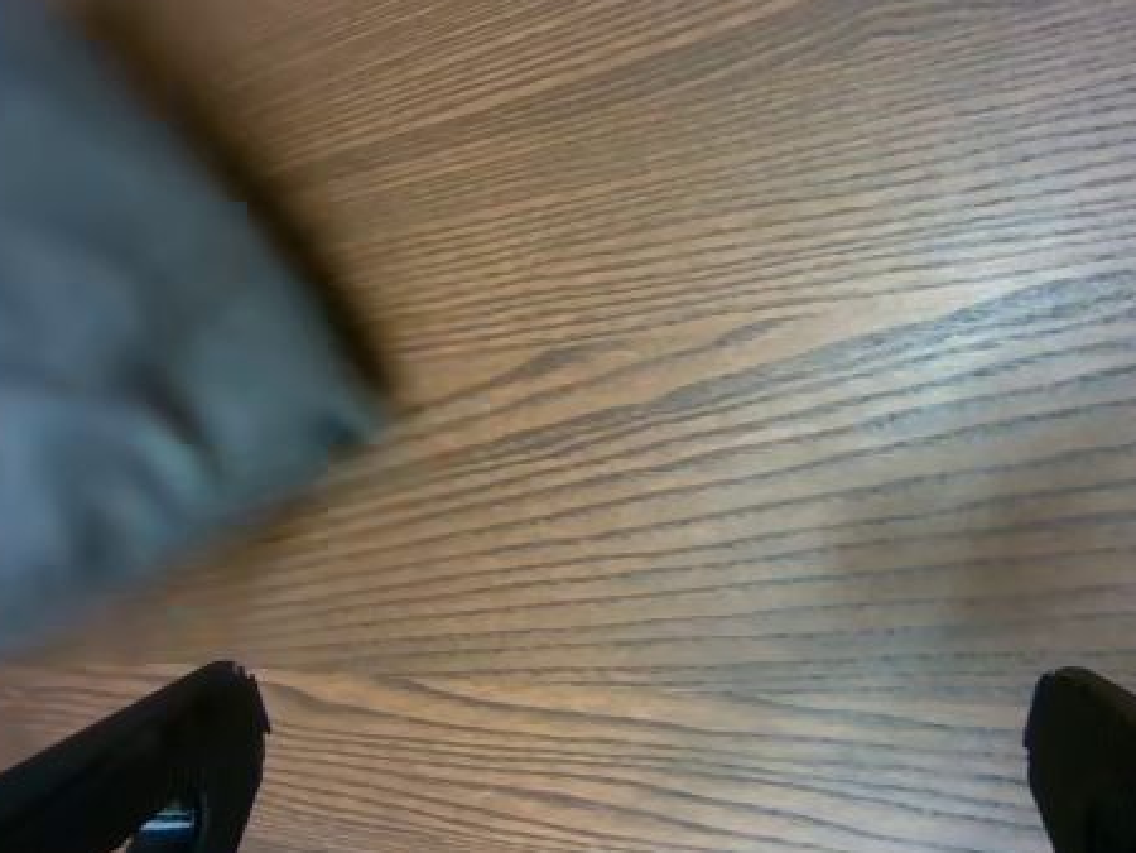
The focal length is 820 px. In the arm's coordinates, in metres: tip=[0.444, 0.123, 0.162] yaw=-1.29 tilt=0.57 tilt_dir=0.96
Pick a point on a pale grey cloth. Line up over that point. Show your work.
Pale grey cloth: at (104, 389)
Going straight down, the gripper lands at: (852, 528)
Gap right in the image ≈ -0.254 m
Gap up in the image ≈ 0.042 m
Image right, in the arm's axes = (cos(yaw), sin(yaw)) = (cos(-1.29), sin(-1.29)) = (0.277, -0.961)
Image up, in the arm's axes = (-sin(yaw), cos(yaw)) = (0.961, 0.277)
Move = gap right × image right + gap up × image up = -0.254 × (0.277, -0.961) + 0.042 × (0.961, 0.277) = (-0.030, 0.256) m
New position = tip + move = (0.444, 0.123) + (-0.030, 0.256) = (0.414, 0.379) m
Length of the move = √((-0.030)² + 0.256²) = 0.258 m
Lined up before the move (within 0.02 m)? 0.258 ≥ 0.02, so no
